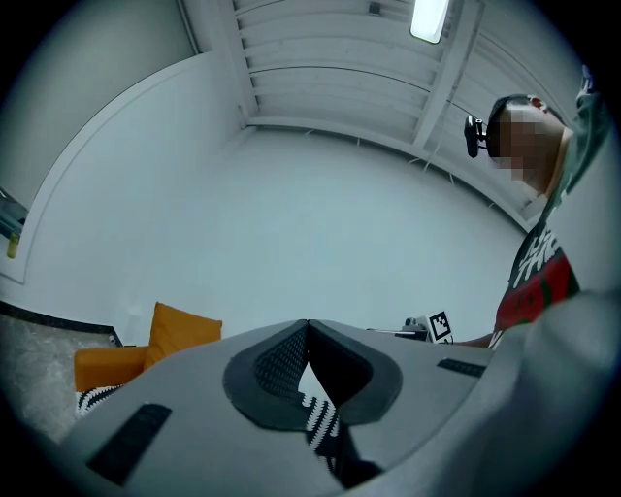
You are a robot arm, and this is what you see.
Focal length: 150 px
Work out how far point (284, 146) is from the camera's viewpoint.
1262 mm
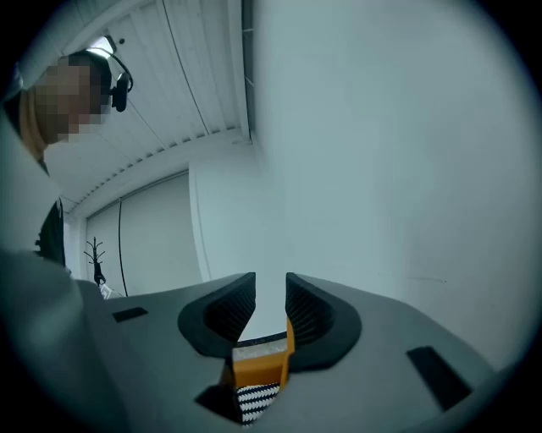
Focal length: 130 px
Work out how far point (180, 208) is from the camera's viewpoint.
1453 mm
